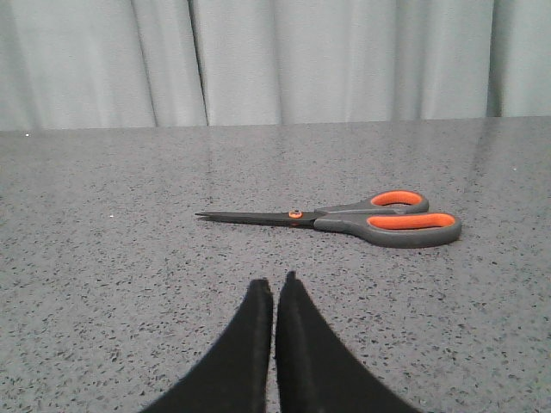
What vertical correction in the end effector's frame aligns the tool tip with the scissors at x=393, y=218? 0.060m down
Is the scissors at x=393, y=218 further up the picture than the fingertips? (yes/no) yes
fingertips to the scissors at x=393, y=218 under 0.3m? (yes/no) yes
